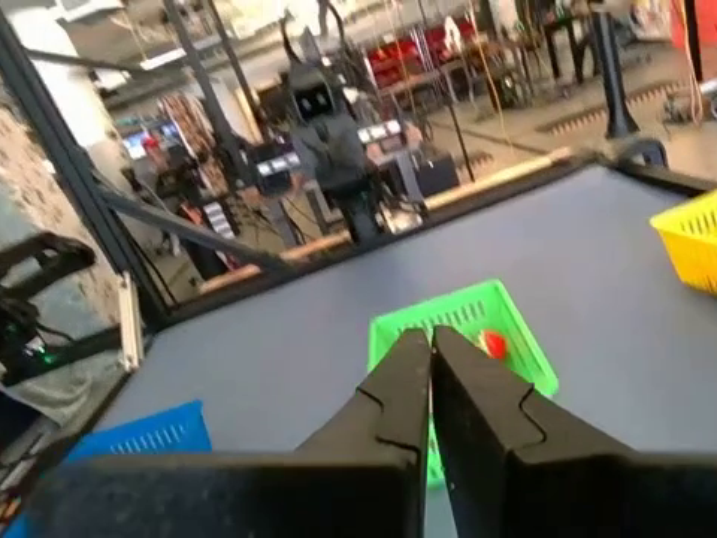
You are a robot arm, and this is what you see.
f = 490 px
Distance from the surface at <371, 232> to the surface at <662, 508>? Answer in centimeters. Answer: 70.4 centimeters.
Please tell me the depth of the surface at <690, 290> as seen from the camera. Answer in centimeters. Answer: 36.2 centimeters.
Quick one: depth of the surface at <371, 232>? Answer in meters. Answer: 0.735 meters.
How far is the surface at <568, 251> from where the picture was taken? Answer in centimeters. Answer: 48.6 centimeters.
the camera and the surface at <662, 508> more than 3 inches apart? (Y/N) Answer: N.
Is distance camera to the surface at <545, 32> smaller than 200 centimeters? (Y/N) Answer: N.
